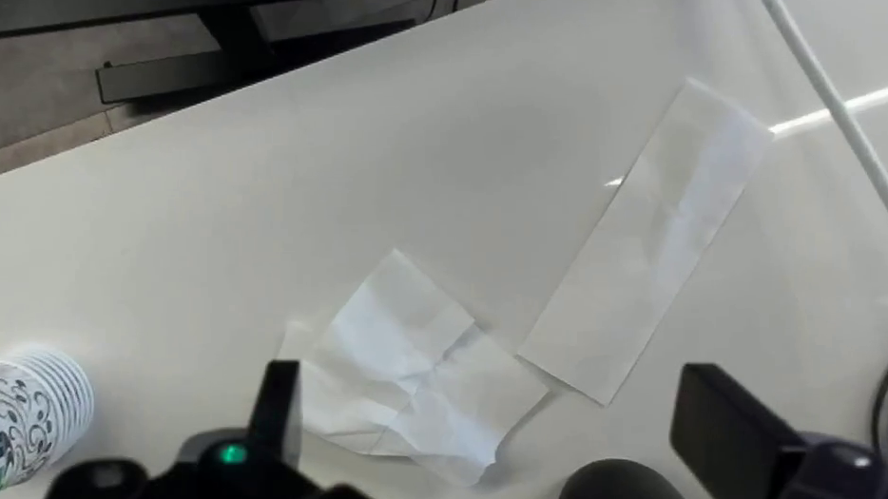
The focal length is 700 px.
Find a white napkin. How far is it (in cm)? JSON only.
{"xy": [418, 392], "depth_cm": 52.7}
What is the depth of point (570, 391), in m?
0.534
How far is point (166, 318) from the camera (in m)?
0.521
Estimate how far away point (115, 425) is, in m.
0.532
